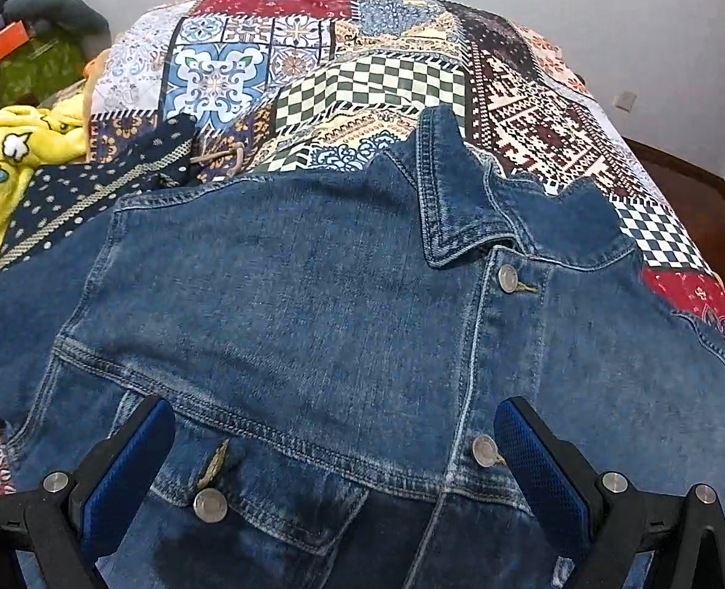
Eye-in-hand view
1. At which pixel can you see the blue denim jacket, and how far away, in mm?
343,289, 204mm
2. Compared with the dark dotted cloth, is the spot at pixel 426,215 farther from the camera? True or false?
False
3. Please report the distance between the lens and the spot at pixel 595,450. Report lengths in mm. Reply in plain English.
The distance from the camera to the spot at pixel 595,450 is 161mm.
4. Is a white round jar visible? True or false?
False
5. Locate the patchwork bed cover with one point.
368,86
